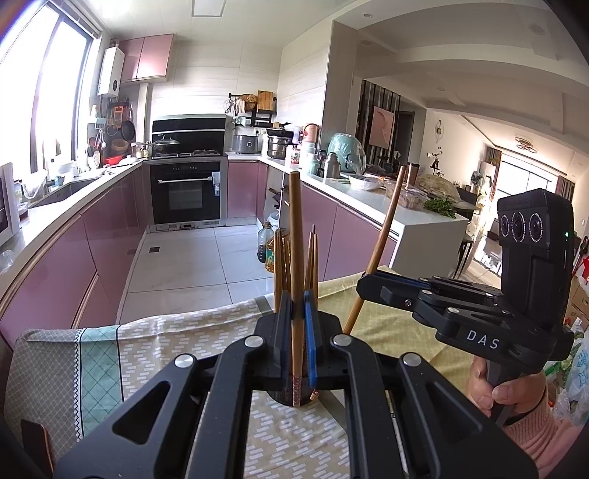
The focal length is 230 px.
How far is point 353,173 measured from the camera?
1.689 meters

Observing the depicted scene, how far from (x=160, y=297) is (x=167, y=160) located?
133.7 cm

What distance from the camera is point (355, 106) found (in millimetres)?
2963

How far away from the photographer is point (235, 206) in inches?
95.14

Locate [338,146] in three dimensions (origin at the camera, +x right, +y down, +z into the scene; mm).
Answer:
(329, -709, 1618)

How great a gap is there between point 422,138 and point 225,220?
4017 millimetres

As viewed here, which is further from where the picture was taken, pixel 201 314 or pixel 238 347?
pixel 201 314

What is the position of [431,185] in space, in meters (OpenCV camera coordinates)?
(1.382, -0.542, 1.974)

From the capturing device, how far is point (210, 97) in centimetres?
219.5

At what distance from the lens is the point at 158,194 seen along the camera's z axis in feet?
6.487

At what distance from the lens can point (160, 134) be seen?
79.78 inches

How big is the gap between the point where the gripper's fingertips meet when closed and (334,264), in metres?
1.068

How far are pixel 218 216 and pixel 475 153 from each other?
653.5 centimetres

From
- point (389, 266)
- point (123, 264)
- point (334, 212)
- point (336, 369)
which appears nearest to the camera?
point (336, 369)

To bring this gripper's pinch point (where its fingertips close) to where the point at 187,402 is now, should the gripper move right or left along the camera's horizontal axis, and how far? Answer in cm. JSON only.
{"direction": "left", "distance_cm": 3.3}

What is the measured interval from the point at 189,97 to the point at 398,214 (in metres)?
2.613

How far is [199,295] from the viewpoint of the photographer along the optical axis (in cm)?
143.4

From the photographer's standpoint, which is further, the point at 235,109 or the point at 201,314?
the point at 235,109

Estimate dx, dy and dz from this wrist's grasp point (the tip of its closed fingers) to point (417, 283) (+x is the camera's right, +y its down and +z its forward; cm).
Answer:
(8.8, -0.2, 1.5)

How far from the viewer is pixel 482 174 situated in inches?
184.09

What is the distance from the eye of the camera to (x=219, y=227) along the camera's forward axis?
7.989ft

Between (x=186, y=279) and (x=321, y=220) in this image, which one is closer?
(x=321, y=220)

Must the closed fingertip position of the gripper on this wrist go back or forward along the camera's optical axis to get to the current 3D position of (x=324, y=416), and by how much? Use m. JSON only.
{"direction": "forward", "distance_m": 0.102}

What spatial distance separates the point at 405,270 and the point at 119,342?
0.923 metres

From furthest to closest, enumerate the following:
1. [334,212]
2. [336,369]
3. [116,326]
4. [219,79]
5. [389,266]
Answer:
1. [219,79]
2. [334,212]
3. [389,266]
4. [116,326]
5. [336,369]

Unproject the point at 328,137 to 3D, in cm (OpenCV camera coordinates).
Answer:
(27.5, -84.8, 176.2)

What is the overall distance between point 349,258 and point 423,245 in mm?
361
